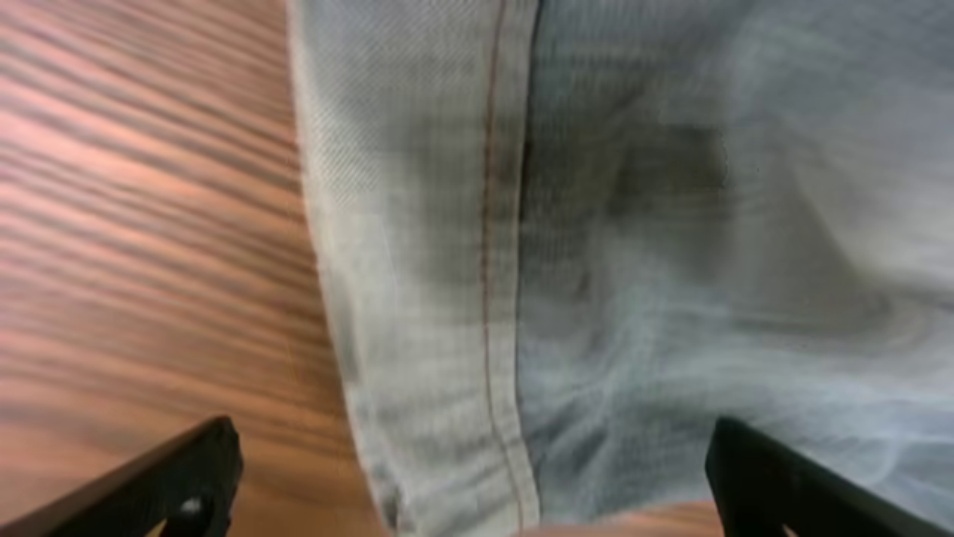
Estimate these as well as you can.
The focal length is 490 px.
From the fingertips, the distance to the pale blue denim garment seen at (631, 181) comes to 8.8 cm.
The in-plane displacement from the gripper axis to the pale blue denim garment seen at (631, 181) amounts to 4.5 cm to the right and 3.3 cm up.
